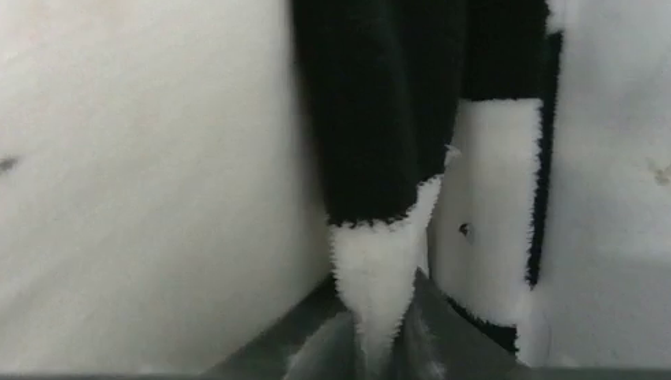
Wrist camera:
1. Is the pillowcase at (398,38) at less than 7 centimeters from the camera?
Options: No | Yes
No
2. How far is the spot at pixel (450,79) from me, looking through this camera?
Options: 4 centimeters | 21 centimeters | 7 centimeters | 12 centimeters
12 centimeters
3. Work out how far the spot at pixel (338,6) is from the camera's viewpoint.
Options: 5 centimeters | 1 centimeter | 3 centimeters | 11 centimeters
11 centimeters
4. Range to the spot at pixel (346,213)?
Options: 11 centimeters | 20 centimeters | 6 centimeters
11 centimeters
